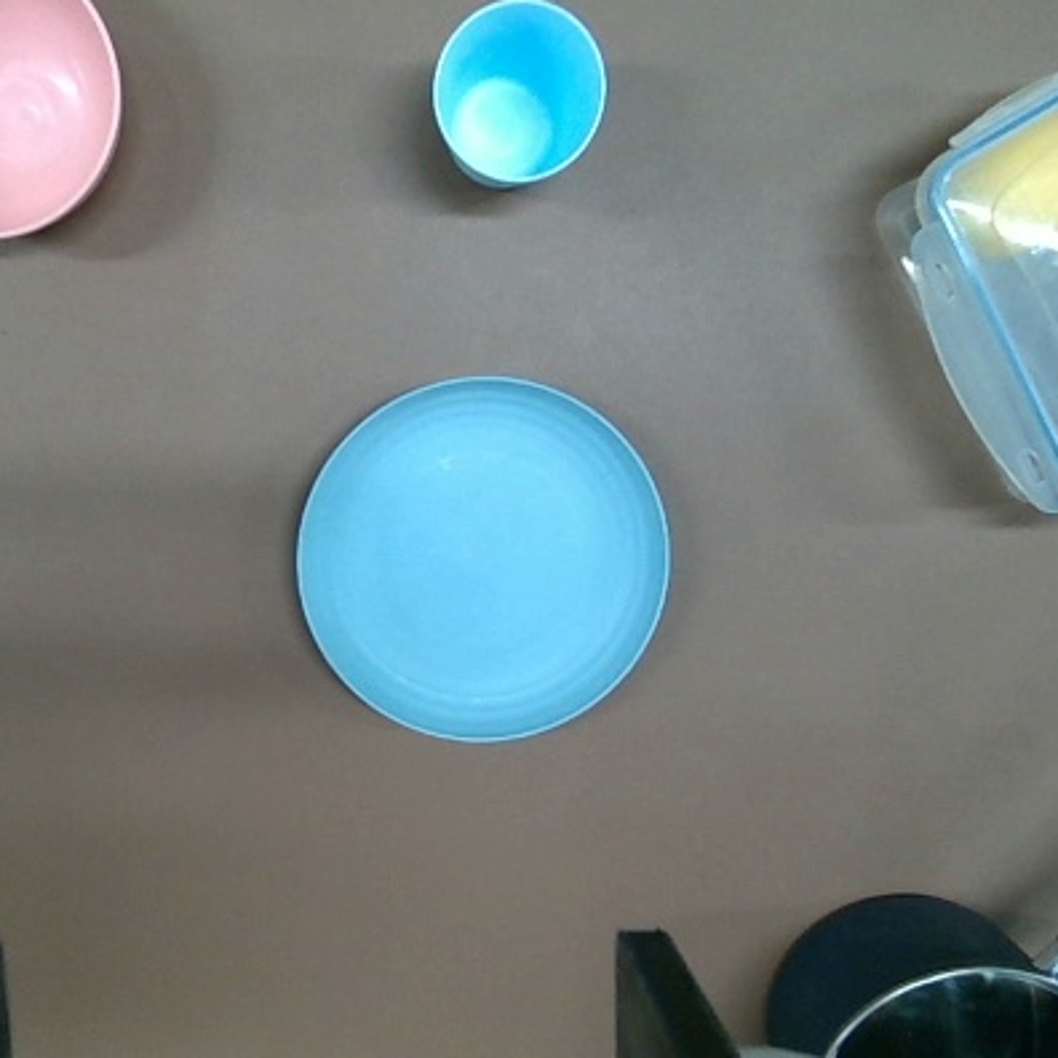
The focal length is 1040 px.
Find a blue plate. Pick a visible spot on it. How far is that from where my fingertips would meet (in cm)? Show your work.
Where the fingertips would meet: pixel (315, 947), depth ~ 16.4 cm
Blue plate: pixel (487, 524), depth ~ 57.6 cm
Ahead = object depth - fingertip depth = 57.6 - 16.4 = 41.2 cm
Right of the fingertips ~ 6.9 cm
Down from the fingertips ~ -8.5 cm
Total distance = sqrt(ahead**2 + right**2 + down**2) = sqrt(41.2**2 + 6.9**2 + (-8.5)**2) = 42.6 cm
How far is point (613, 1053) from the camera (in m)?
0.638
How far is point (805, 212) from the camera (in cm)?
54.0
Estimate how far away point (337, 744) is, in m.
0.600
